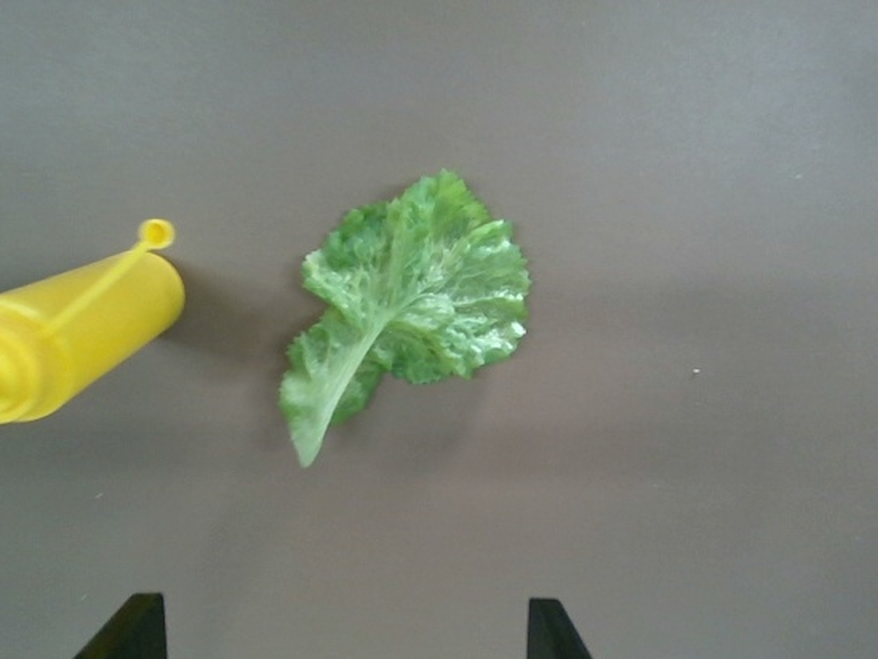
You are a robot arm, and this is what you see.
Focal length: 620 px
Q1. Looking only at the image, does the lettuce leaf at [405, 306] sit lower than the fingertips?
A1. No.

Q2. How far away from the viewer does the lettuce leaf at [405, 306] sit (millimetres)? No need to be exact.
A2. About 338 mm from the camera.

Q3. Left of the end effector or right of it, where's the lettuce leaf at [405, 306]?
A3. Right, as far as I can tell.

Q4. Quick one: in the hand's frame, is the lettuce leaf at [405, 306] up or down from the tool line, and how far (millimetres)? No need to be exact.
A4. Offset is 83 mm up.

